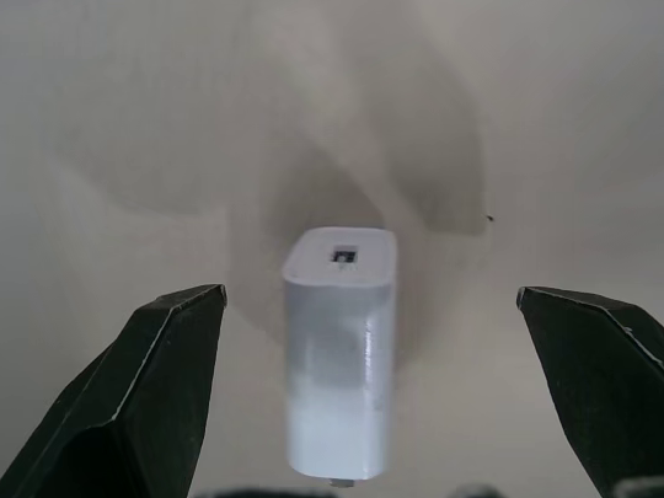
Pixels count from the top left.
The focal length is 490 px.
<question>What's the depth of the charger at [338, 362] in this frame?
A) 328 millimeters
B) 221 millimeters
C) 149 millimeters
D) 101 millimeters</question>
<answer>D)</answer>
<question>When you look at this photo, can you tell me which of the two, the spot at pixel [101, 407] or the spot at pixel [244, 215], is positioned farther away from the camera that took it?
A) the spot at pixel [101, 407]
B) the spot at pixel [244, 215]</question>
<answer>B)</answer>
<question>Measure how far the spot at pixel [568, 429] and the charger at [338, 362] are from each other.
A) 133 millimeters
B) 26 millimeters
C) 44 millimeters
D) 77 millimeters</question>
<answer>C)</answer>
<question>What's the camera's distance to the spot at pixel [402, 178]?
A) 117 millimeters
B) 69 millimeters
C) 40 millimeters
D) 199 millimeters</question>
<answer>A)</answer>
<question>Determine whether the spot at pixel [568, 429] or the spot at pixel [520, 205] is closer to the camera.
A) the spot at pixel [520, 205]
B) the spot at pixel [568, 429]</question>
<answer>B)</answer>
